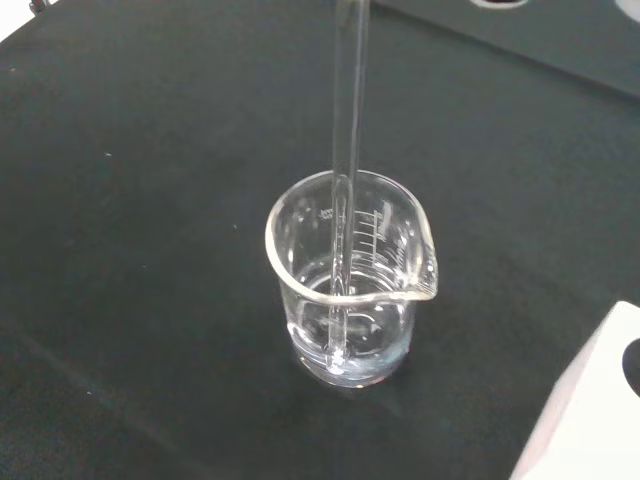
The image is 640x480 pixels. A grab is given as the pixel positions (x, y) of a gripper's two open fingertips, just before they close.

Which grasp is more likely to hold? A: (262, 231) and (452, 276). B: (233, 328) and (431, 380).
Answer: A

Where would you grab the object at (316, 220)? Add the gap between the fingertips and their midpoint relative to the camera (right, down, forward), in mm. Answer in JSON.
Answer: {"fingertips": [[248, 265], [448, 268]], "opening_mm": 89, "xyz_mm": [11, 12, 273]}

